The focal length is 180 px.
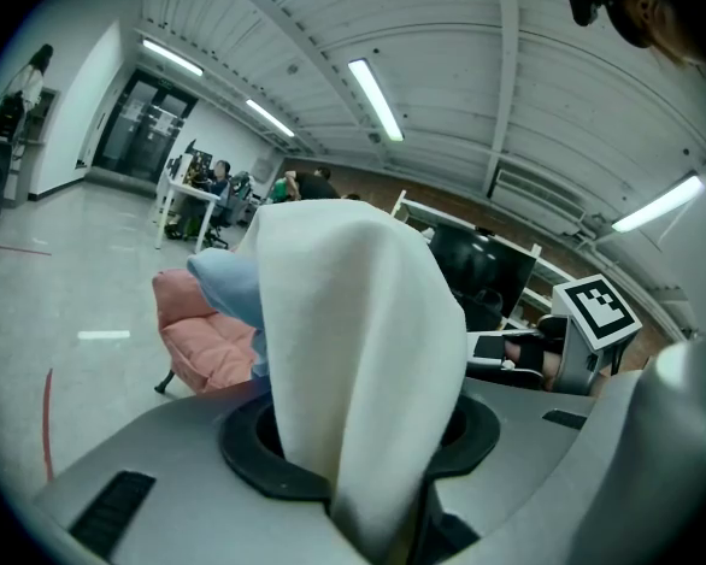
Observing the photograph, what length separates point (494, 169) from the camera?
1.778 meters

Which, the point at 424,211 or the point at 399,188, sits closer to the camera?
the point at 424,211

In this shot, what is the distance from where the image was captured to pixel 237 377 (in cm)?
45.5

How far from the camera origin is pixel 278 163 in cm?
436.9

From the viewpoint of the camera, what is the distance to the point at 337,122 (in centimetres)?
267.8

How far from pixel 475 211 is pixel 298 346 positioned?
343.1 cm

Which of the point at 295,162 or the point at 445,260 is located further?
the point at 295,162

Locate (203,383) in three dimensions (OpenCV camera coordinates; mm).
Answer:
(-444, 303, 413)

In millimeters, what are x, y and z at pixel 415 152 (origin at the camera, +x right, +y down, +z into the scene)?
(1072, -2252, 2652)

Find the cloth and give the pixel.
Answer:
(362,366)

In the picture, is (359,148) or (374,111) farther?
(359,148)

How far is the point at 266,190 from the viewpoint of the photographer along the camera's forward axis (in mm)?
4610

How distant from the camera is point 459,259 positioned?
6.462ft

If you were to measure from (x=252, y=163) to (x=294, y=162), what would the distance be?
1.186 metres

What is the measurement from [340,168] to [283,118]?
169.2 centimetres

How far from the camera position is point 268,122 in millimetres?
3032

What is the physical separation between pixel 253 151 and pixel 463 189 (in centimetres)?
493.8

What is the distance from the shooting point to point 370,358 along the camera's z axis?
0.077 m
